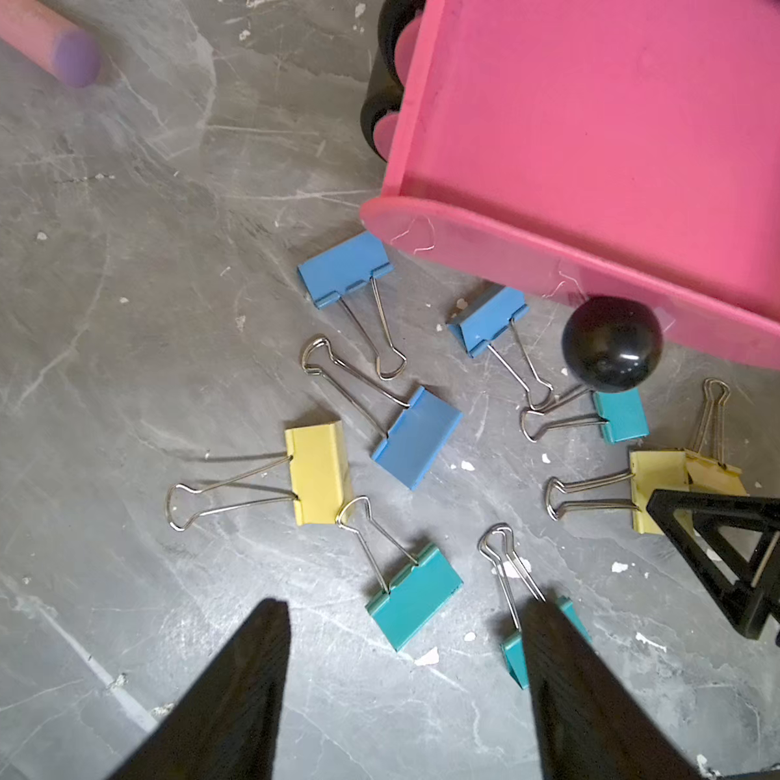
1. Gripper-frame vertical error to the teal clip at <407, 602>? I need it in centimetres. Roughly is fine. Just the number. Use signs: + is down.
13
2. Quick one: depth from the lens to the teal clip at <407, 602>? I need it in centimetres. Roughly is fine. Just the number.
24
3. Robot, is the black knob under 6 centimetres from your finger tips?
No.
